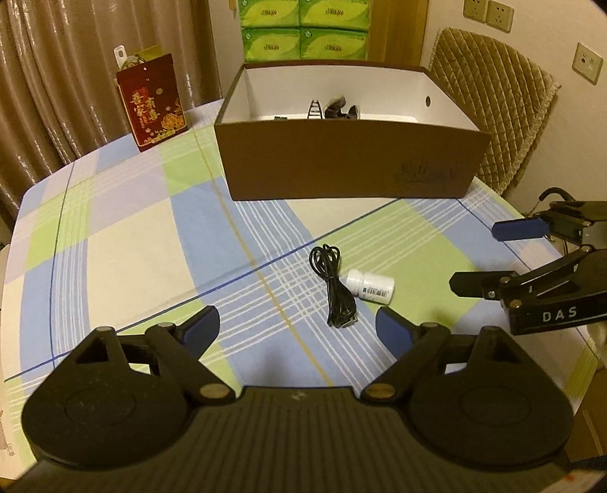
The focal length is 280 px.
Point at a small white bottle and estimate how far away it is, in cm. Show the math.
Pixel: (371, 284)
Edges: (345, 281), (393, 292)
Size in the image = sqrt((393 - 345)^2 + (292 - 281)^2) = 49 px
True size: about 4.8 cm
Distance = focal length * true size / size in the image = 280 * 4.8 / 49 = 27.4 cm
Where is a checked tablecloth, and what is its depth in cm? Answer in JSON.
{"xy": [151, 247], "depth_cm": 32.4}
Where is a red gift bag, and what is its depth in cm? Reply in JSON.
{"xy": [151, 102], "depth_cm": 39.9}
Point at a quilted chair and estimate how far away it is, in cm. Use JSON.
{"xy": [493, 113], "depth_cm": 61.6}
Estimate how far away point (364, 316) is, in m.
0.268
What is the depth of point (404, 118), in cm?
50.5
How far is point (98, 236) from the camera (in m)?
0.335
